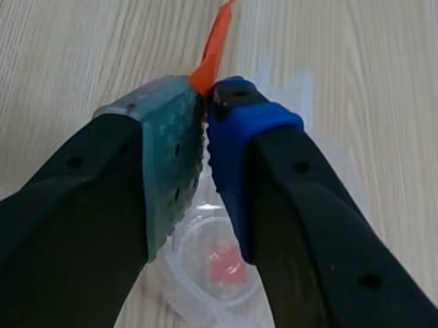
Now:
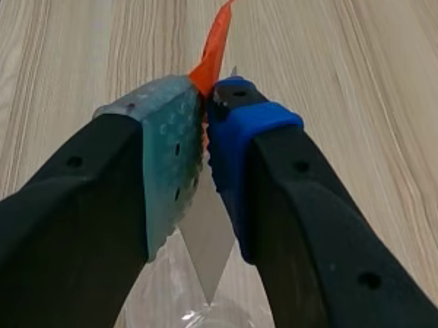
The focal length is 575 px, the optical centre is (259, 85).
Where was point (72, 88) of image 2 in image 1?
out of view
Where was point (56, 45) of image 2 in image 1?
out of view
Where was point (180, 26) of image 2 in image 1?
out of view
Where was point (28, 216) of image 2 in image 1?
on the gripper
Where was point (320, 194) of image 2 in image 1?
on the gripper
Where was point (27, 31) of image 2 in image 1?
out of view
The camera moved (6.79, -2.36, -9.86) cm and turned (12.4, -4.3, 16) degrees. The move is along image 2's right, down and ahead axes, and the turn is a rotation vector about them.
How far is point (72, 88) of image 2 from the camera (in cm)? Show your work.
Same point in image 1: out of view, so can't triangulate
Depth ≈ 53.7 cm
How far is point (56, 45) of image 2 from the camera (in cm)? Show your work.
Same point in image 1: out of view, so can't triangulate
Depth ≈ 57.7 cm
